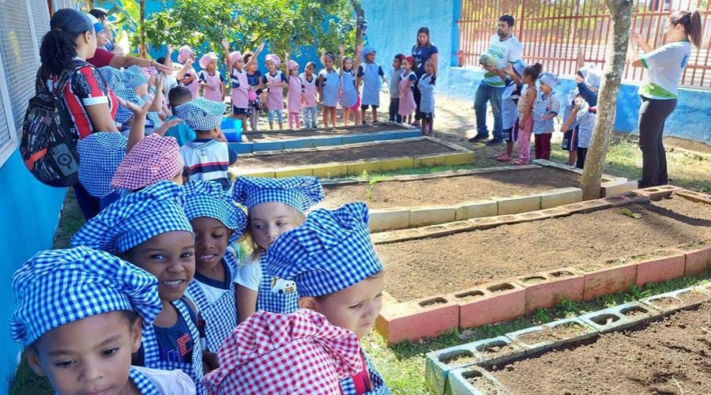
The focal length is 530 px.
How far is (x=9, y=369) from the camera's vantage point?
279cm

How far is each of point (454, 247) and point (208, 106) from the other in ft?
7.46

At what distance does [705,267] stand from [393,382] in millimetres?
2976

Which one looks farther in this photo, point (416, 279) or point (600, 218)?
point (600, 218)

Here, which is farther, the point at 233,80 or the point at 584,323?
the point at 233,80

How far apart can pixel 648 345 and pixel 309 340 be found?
98.3 inches

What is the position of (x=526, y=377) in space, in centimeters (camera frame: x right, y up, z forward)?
(88, -92, 272)

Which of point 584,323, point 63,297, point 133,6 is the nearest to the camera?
point 63,297

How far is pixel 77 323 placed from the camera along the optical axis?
131 cm

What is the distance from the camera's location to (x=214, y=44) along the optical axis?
12.8 m

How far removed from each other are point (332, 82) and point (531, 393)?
355 inches

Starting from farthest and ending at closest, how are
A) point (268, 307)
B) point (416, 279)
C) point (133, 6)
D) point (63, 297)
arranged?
1. point (133, 6)
2. point (416, 279)
3. point (268, 307)
4. point (63, 297)

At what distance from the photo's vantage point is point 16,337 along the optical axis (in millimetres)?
1350

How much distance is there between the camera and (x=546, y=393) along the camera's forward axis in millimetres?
2598

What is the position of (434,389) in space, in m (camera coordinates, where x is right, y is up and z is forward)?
(0.42, -1.02, 2.81)

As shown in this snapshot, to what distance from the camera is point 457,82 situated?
13836 mm

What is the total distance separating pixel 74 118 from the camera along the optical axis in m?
3.25

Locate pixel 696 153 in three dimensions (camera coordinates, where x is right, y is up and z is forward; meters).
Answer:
(5.21, 0.67, 8.10)

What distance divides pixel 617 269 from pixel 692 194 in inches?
95.0

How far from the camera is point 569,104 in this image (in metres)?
7.42

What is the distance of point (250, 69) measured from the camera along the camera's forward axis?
10.2 m

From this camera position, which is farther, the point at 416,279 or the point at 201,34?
the point at 201,34

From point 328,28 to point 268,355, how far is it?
1511 cm
